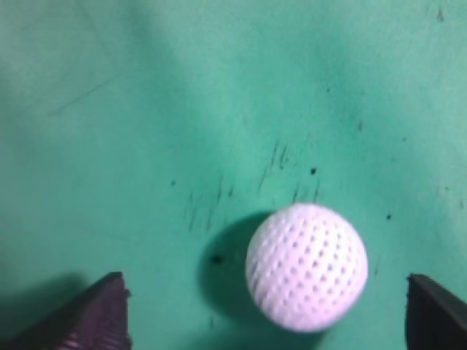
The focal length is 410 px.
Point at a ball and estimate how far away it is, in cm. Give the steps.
Location: (307, 264)
Opposite edges: (262, 310), (349, 223)
Size in pixels = sqrt((349 - 262)^2 + (310 - 223)^2) = 123 px
Physical size: about 4.3 cm
Distance from the camera = focal length * physical size / size in pixels = 410 * 4.3 / 123 = 14.3 cm
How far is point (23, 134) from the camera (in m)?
0.16
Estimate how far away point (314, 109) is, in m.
0.17
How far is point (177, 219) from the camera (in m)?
0.17
